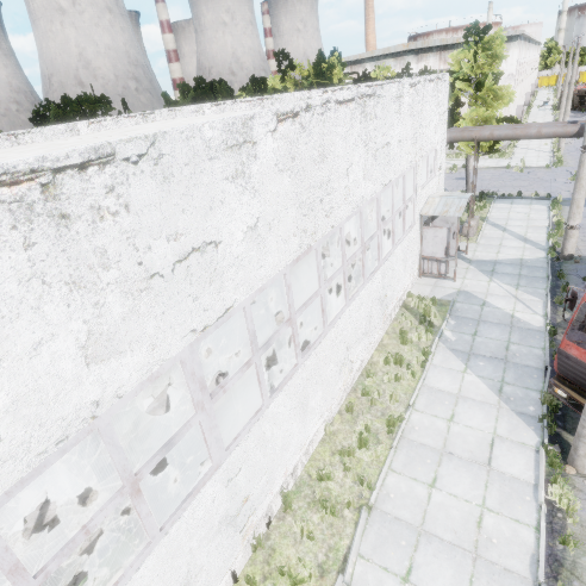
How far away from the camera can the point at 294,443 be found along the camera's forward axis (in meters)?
8.89

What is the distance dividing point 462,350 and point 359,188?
6.47 metres

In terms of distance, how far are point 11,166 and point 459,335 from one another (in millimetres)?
13044

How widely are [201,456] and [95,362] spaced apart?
6.69 m

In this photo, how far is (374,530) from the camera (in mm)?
8099

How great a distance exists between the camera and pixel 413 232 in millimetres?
15170

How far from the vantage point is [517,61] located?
3548 cm

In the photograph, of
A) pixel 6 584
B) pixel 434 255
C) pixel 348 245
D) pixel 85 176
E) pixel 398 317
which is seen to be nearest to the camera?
pixel 85 176

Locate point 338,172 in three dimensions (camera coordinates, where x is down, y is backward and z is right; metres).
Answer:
(-2.81, -8.61, 1.06)

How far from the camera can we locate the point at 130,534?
5952mm

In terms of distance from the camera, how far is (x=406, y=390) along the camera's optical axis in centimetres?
1128

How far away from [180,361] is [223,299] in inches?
43.5

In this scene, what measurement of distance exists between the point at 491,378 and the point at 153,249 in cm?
1043

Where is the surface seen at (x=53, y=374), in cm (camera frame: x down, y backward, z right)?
(81, -389, -241)

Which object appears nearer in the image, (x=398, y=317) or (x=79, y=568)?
(x=79, y=568)

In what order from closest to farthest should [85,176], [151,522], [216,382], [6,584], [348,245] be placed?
1. [85,176]
2. [151,522]
3. [6,584]
4. [216,382]
5. [348,245]

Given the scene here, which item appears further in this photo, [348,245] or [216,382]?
[348,245]

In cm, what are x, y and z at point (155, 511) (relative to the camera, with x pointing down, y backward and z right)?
(488, -893, -309)

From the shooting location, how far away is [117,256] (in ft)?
13.9

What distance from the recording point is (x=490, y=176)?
2953 centimetres

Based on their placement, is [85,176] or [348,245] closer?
[85,176]

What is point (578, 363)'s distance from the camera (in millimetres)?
8335

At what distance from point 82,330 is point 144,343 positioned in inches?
33.5
